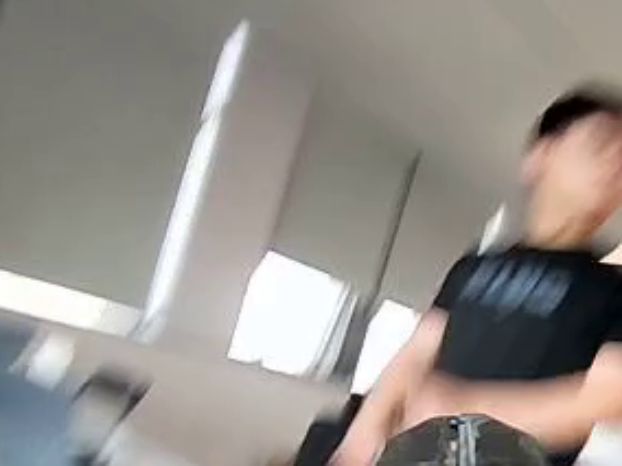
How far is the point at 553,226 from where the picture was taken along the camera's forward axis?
1131 millimetres

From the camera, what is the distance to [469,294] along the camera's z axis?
1.193m

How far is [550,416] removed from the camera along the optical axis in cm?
97.8

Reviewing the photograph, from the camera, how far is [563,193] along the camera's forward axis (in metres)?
1.108
